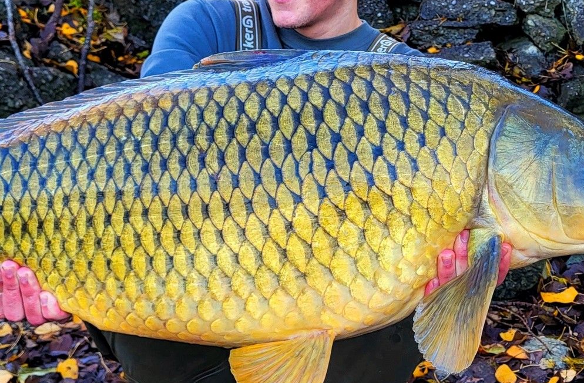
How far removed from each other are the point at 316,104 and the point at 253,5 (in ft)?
2.25

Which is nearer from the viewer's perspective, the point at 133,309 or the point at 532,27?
the point at 133,309

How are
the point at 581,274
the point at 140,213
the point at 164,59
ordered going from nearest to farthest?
the point at 140,213, the point at 164,59, the point at 581,274

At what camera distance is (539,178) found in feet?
4.52

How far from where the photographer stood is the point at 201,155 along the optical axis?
4.36 ft

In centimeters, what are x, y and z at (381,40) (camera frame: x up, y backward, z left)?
(33, -191, -20)

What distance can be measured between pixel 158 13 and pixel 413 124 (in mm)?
2043

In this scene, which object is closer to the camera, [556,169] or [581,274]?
[556,169]

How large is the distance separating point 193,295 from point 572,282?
5.98 ft

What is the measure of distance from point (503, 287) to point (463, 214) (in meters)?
1.49

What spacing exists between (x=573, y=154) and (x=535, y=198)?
98mm

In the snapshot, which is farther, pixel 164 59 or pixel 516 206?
pixel 164 59

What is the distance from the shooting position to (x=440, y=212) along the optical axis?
134cm

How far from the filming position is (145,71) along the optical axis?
1.74m

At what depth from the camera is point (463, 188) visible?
53.2 inches

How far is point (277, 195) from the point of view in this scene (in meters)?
1.32

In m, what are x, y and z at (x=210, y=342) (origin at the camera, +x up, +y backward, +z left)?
(-0.25, -1.44, 0.14)

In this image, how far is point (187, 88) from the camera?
137cm

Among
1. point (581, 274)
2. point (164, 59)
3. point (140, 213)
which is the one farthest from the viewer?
point (581, 274)

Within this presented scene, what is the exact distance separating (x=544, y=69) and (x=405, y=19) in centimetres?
57

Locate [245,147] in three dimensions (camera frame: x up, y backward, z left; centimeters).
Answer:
(7, -133, 7)

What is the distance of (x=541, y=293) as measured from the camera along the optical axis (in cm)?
279

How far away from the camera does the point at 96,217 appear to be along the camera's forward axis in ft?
4.40
